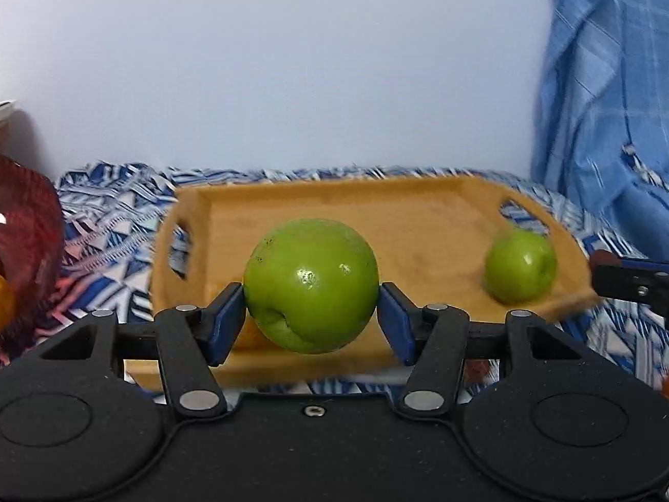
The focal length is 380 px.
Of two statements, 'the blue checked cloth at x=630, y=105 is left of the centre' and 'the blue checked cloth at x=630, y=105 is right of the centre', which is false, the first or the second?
The first
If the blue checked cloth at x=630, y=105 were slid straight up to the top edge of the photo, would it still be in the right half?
Yes
